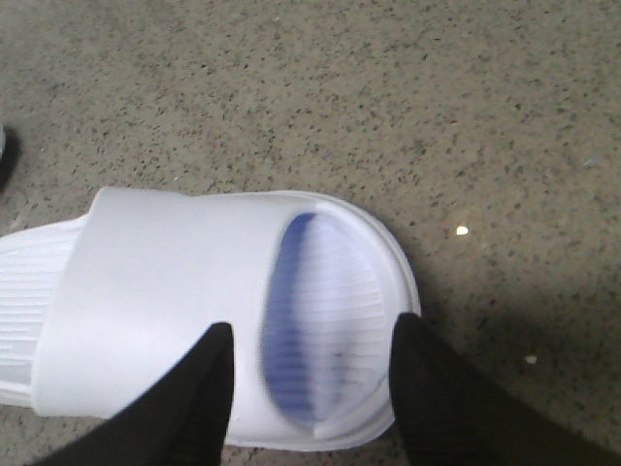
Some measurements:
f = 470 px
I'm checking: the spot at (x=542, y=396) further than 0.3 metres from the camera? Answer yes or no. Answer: No.
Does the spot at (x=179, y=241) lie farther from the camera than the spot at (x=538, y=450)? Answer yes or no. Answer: Yes.
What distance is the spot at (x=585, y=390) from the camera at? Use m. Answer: Approx. 0.153 metres.
